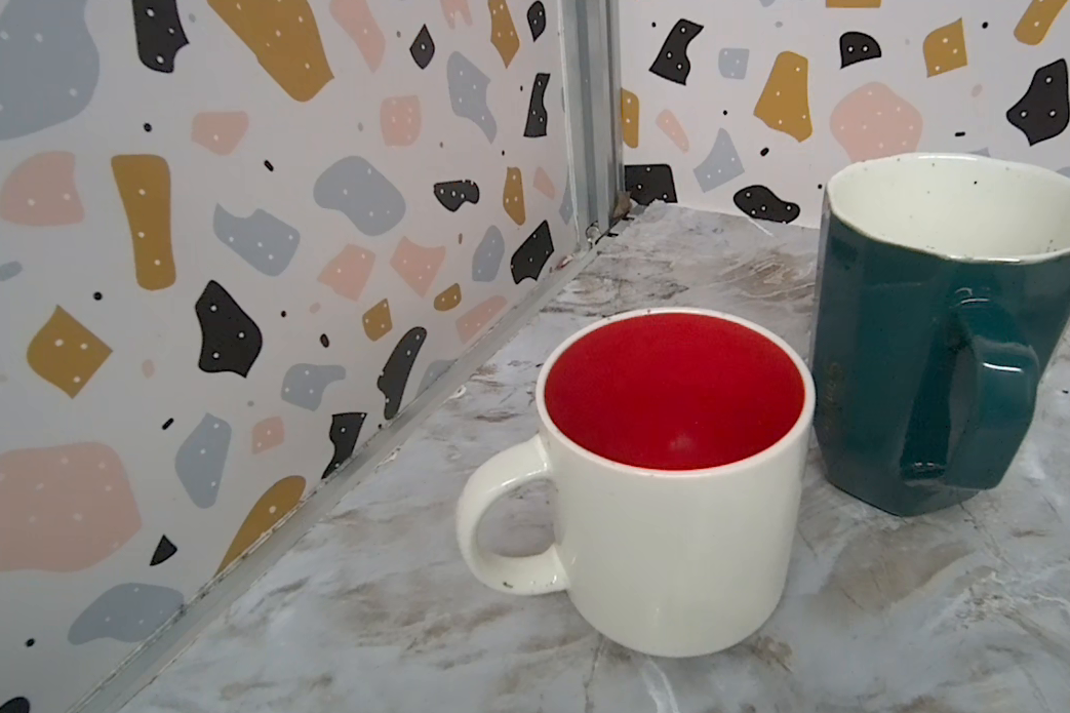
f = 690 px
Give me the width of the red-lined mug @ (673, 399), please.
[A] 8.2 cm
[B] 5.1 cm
[A] 8.2 cm
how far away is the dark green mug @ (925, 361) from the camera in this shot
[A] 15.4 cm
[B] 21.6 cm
[B] 21.6 cm
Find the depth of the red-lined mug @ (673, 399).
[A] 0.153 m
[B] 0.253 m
[B] 0.253 m
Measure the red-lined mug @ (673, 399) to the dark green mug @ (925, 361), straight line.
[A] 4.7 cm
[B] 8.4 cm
[B] 8.4 cm
